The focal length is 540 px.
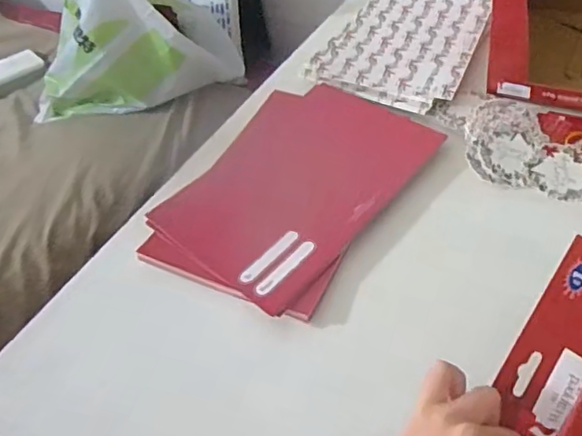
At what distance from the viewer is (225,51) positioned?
0.922 m

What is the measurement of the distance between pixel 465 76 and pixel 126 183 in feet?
1.592

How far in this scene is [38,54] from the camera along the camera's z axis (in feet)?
3.545

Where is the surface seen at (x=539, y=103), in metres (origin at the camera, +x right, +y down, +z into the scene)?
(0.280, -0.129, 0.573)

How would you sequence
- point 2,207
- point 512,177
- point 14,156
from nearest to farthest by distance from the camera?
point 512,177
point 2,207
point 14,156

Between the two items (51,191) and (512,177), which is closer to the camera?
(512,177)

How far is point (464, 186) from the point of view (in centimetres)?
51.6

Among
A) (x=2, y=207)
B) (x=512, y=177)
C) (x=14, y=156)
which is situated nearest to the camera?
(x=512, y=177)

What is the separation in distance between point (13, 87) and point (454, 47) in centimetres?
83.3

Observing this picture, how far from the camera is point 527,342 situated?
0.356 meters

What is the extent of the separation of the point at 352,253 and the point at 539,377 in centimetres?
18.3

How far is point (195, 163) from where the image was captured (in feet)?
1.947

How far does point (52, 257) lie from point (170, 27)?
0.346 meters

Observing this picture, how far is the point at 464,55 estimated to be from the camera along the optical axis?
2.063 ft

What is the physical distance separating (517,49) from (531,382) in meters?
0.351

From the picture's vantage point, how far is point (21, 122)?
0.910 metres

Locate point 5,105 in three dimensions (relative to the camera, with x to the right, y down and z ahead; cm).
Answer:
(-50.2, -20.6, 98.4)

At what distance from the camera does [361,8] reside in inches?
29.24

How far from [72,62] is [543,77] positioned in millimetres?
670

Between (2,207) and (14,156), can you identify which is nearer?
(2,207)

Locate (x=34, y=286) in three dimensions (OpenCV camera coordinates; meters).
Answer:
(-0.309, 0.076, 0.710)

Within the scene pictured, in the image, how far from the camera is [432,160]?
0.534 meters
